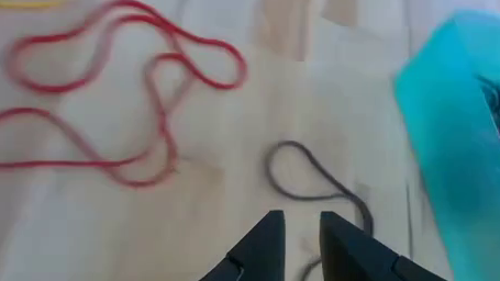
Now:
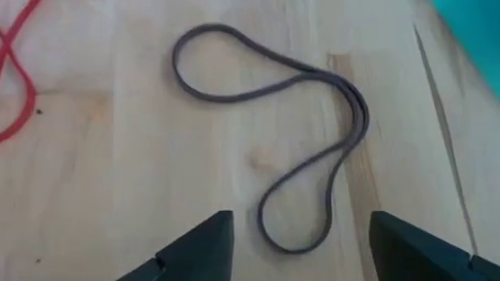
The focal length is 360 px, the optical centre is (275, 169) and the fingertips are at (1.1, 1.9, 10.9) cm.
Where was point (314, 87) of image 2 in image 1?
[346, 203]
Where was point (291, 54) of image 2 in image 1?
[337, 178]
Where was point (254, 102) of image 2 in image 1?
[310, 203]
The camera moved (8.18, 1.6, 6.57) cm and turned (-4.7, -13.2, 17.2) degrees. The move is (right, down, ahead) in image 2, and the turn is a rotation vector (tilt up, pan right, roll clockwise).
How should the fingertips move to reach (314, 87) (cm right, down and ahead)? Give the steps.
In image 1: (346, 203)
Lens distortion: small
Without the rotation = (346, 203) rotated by (4.7, 13.2, -17.2) degrees = (440, 138)
Disparity in x = 440 - 314 = 126 px
Pixels from centre = 440 - 275 = 165 px
Depth = (focal length · move right - pixels from centre · move ahead) / disparity = (360 · 8.18 - 165 · 6.57) / 126 = (2944.8 - 1084.05) / 126 = 1860.75 / 126 = 14.8 cm
Right of the camera = (x - centre x) · depth / focal length = (314 - 275) · 14.8 / 360 = 1.6 cm
Down from the camera = (y - centre y) · depth / focal length = (87 - 169) · 14.8 / 360 = -3.4 cm
Offset = (right, down, depth) - fingertips = (1.6, -3.4, 14.8) - (1.1, 1.9, 10.9) = (0.5, -5.3, 3.9) cm
Between the fingers? no
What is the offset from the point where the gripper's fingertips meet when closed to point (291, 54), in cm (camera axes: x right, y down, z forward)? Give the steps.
In image 1: (337, 178)
Lens distortion: small
Without the rotation = (337, 178) rotated by (4.7, 13.2, -17.2) degrees = (422, 115)
Disparity in x = 422 - 291 = 131 px
Pixels from centre = 422 - 275 = 147 px
Depth = (focal length · move right - pixels from centre · move ahead) / disparity = (360 · 8.18 - 147 · 6.57) / 131 = (2944.8 - 965.79) / 131 = 1979.01 / 131 = 15.1 cm
Right of the camera = (x - centre x) · depth / focal length = (291 - 275) · 15.1 / 360 = 0.7 cm
Down from the camera = (y - centre y) · depth / focal length = (54 - 169) · 15.1 / 360 = -4.8 cm
Offset = (right, down, depth) - fingertips = (0.7, -4.8, 15.1) - (1.1, 1.9, 10.9) = (-0.4, -6.7, 4.2) cm
Between the fingers? no
